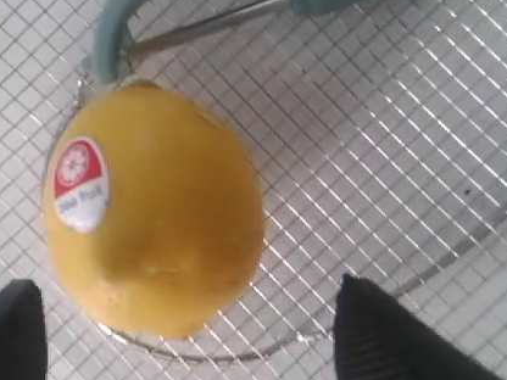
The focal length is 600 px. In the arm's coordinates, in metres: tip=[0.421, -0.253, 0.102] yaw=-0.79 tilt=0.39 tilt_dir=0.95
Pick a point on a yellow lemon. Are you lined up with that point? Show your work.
Yellow lemon: at (154, 210)
Going straight down, the gripper lands at: (195, 302)
Gap right in the picture ≈ -0.009 m
Gap up in the picture ≈ 0.022 m
Picture right, in the arm's axes = (cos(yaw), sin(yaw)) = (cos(-0.79), sin(-0.79)) = (0.704, -0.710)
Picture up, in the arm's axes = (-sin(yaw), cos(yaw)) = (0.710, 0.704)
Move = gap right · picture right + gap up · picture up = -0.009 · (0.704, -0.710) + 0.022 · (0.710, 0.704) = (0.009, 0.022) m
Goal = tip + move = (0.421, -0.253) + (0.009, 0.022) = (0.430, -0.231) m
Length of the move = √(0.009² + 0.022²) = 0.024 m
Lined up (within 0.02 m)? 0.024 ≥ 0.02, so no
